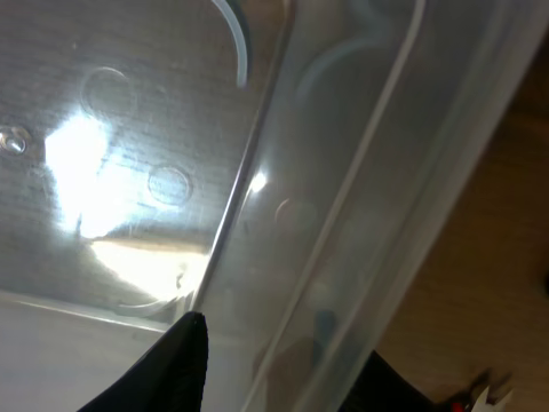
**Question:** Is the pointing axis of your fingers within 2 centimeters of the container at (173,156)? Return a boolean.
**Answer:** false

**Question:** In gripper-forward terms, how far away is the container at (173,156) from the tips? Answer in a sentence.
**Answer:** The forward offset of the container at (173,156) from the gripper's fingertips along the approach axis is 67 millimeters.

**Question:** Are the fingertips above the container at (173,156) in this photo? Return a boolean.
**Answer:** False.

